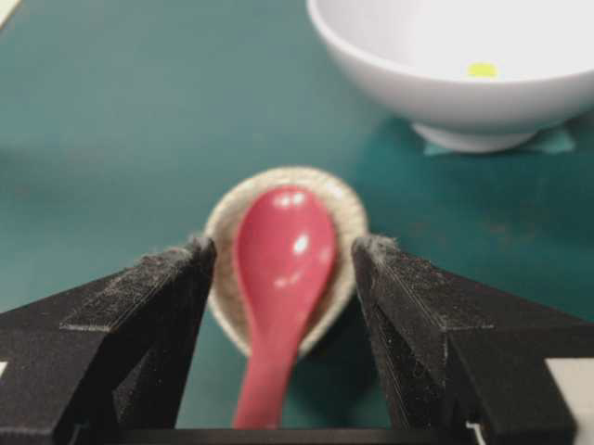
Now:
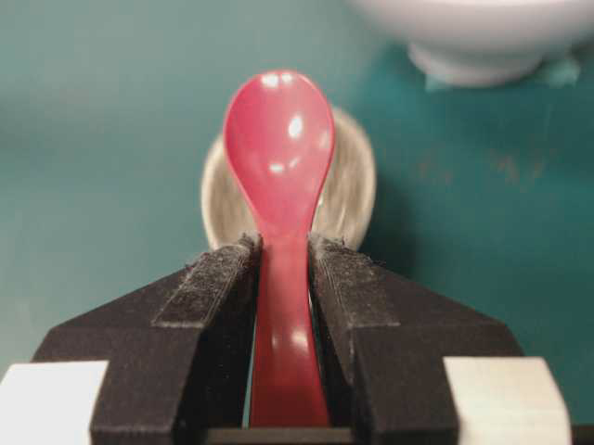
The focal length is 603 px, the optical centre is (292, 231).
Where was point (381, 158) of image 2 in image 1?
[379, 220]
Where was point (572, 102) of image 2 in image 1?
[567, 171]
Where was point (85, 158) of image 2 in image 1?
[102, 211]
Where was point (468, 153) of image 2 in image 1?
[463, 217]
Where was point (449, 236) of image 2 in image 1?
hidden
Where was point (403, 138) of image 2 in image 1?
[401, 201]
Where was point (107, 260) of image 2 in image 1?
hidden
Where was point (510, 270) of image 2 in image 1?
hidden
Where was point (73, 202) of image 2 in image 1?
[87, 252]
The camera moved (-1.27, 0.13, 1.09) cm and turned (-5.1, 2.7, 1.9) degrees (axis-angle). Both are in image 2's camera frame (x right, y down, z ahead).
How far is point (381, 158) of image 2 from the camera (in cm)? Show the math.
In image 1: (379, 220)
Lens distortion: small
Corrected for the turn = (379, 220) rotated by (5.1, -2.7, -1.9) degrees = (349, 164)
Shift in x = 349 - 381 = -32 px
Pixels from centre = 349 - 292 = 57 px
Depth = (focal length * move right - pixels from centre * move ahead) / shift = (603 * (-1.27) - 57 * 1.09) / (-32) = (-765.81 - 62.13) / (-32) = -827.94 / (-32) = 25.9 cm
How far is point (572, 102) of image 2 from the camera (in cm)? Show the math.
In image 1: (567, 171)
Lens distortion: small
Corrected for the turn = (567, 171) rotated by (5.1, -2.7, -1.9) degrees = (534, 109)
Shift in x = 534 - 572 = -38 px
Pixels from centre = 534 - 292 = 242 px
Depth = (focal length * move right - pixels from centre * move ahead) / shift = (603 * (-1.27) - 242 * 1.09) / (-38) = (-765.81 - 263.78) / (-38) = -1029.59 / (-38) = 27.1 cm
